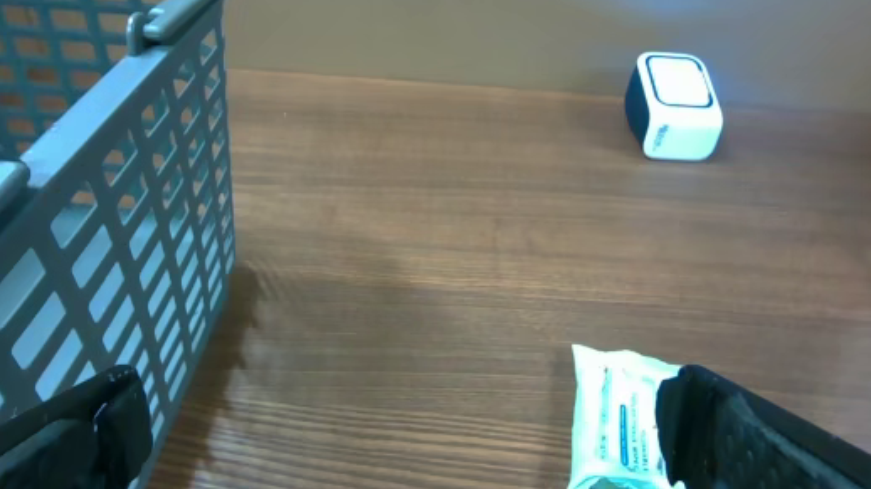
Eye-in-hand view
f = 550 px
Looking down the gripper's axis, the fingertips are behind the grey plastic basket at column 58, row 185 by 9.2 cm.
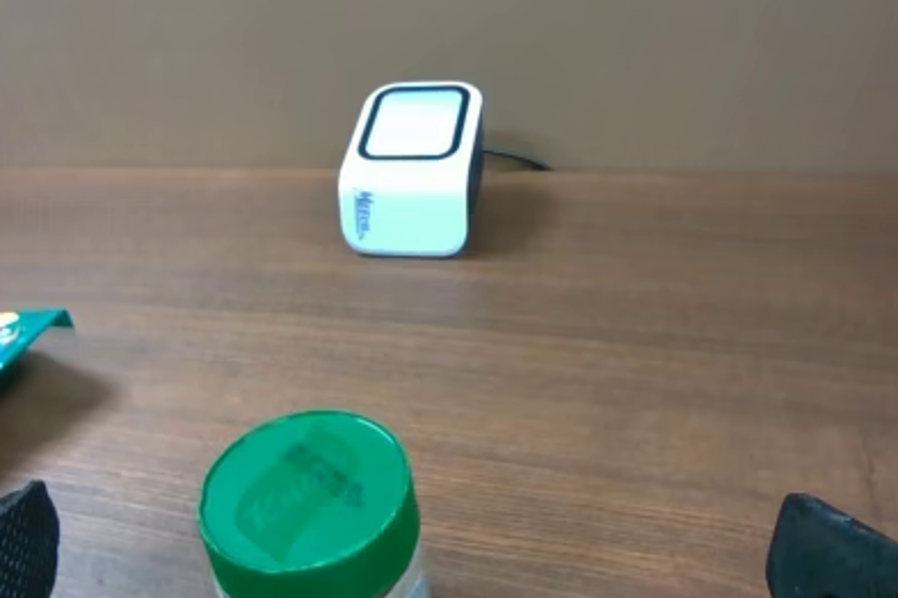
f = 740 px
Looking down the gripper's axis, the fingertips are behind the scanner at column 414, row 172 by 40.9 cm.
